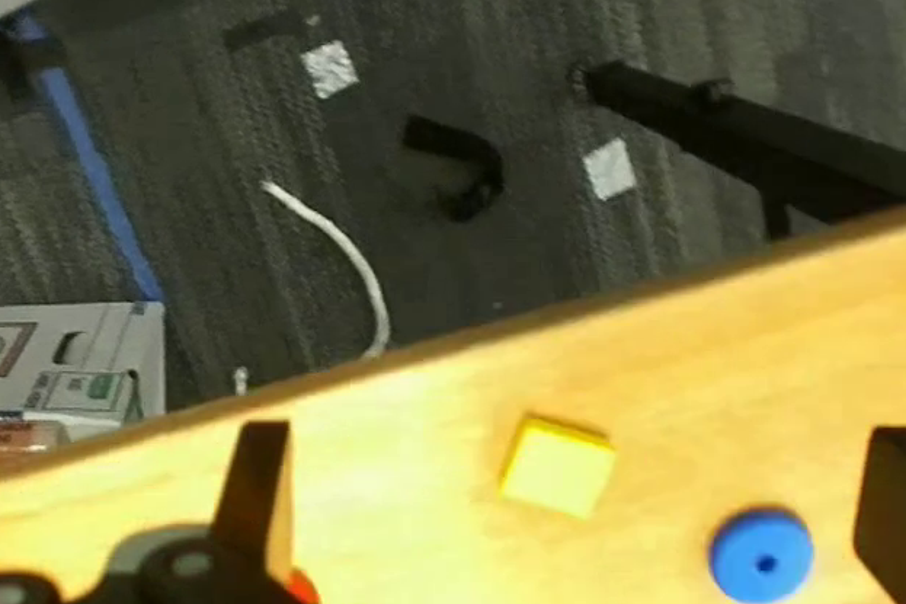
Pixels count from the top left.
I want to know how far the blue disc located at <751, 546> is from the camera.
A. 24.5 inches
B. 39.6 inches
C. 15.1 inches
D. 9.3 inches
C.
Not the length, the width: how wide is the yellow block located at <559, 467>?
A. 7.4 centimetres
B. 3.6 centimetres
B.
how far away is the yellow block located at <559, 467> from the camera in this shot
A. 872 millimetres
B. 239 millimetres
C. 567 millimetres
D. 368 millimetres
D.
